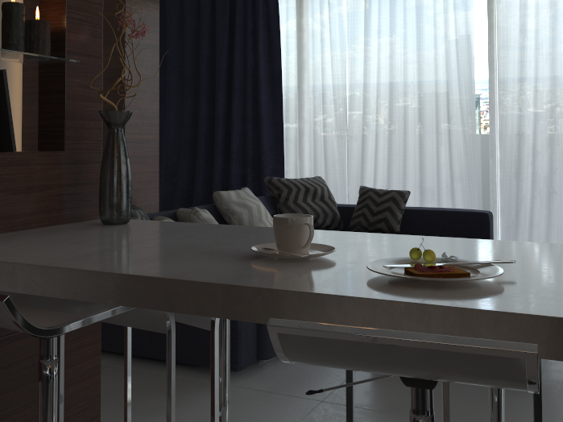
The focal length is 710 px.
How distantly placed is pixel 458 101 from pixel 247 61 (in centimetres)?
197

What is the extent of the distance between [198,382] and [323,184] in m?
2.84

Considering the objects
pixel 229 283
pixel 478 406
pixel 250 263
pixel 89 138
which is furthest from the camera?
pixel 478 406

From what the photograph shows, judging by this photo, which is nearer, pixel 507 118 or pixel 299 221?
pixel 299 221

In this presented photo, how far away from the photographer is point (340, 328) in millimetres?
1046

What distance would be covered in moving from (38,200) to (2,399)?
0.54 meters

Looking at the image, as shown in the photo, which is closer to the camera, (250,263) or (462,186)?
(250,263)

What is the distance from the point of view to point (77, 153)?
2.16 m

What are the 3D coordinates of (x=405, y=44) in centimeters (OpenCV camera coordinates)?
(107, -142, 604)

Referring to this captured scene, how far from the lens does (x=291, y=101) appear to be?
6.55m

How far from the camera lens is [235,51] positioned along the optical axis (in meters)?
6.60

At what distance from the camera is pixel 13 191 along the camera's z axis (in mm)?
1928

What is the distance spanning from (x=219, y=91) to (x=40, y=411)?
5.38 m

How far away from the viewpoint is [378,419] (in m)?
2.73

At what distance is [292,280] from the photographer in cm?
127

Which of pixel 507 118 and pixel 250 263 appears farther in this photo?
pixel 507 118

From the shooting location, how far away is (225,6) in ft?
21.8

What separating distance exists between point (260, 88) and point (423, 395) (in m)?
5.50

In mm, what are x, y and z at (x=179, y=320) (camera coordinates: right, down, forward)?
(-262, 277, 1857)

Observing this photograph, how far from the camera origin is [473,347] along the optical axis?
0.98m

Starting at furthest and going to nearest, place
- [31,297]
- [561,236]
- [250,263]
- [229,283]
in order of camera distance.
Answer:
1. [561,236]
2. [31,297]
3. [250,263]
4. [229,283]

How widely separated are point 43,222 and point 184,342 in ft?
4.37

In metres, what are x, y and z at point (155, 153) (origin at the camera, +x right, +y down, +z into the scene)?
(-1.01, -0.46, 5.65)
